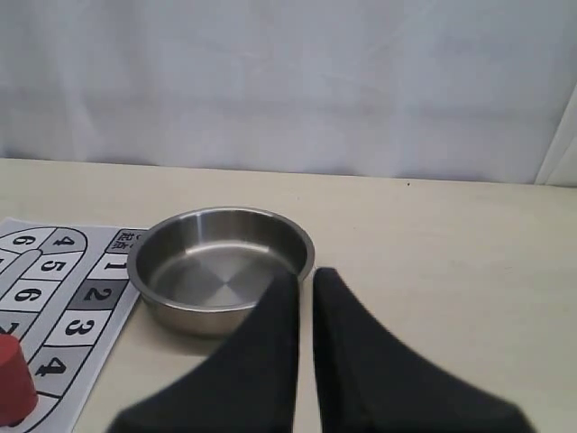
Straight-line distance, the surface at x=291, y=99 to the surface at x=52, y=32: 0.348 m.
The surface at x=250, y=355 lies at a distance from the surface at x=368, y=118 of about 0.614 m.
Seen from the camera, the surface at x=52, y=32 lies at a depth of 0.630 m.
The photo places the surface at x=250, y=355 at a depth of 0.074 m.
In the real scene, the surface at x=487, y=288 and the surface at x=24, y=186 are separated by 0.622 m, point to point.
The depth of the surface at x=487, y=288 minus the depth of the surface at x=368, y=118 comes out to -0.192 m.
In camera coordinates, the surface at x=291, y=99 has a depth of 0.653 m.
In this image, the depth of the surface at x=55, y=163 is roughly 0.721 m.
